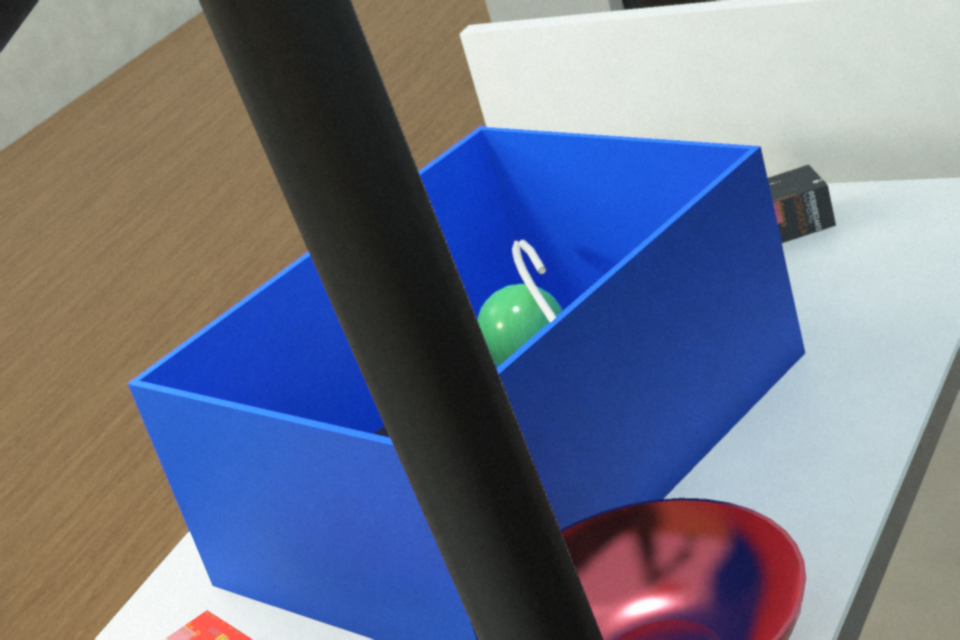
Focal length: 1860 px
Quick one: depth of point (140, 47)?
Measured from the camera, point (140, 47) is 18.1 feet away.
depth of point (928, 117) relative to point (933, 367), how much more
From the camera, point (928, 117) is more distant than point (933, 367) by 1.0 feet.
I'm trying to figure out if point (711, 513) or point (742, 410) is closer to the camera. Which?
Checking point (711, 513) against point (742, 410), the one with less depth is point (711, 513).
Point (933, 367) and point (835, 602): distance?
A string stretched from point (933, 367) to point (835, 602) would measure 0.8 feet.
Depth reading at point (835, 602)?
From where the picture was taken, point (835, 602) is about 3.6 feet away.
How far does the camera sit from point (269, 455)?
The camera depth at point (269, 455) is 3.8 feet.
